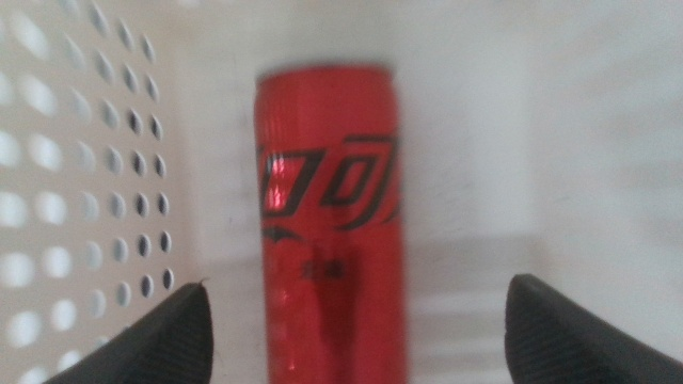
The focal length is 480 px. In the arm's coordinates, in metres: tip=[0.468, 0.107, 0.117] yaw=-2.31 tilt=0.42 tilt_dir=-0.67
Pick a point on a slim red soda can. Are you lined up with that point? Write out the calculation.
Slim red soda can: at (326, 214)
Where the gripper would land: (362, 279)
Gap right in the picture ≈ -0.012 m
Gap up in the picture ≈ 0.023 m
Picture right, in the arm's axes = (cos(yaw), sin(yaw)) = (cos(-2.31), sin(-2.31)) = (-0.674, -0.739)
Picture up, in the arm's axes = (-sin(yaw), cos(yaw)) = (0.739, -0.674)
Move = gap right * picture right + gap up * picture up = -0.012 * (-0.674, -0.739) + 0.023 * (0.739, -0.674) = (0.025, -0.007) m
New position = tip + move = (0.468, 0.107) + (0.025, -0.007) = (0.493, 0.100) m
Length of the move = sqrt(0.025^2 + (-0.007)^2) = 0.026 m
Lined up (within 0.02 m)? 0.026 >= 0.02, so no
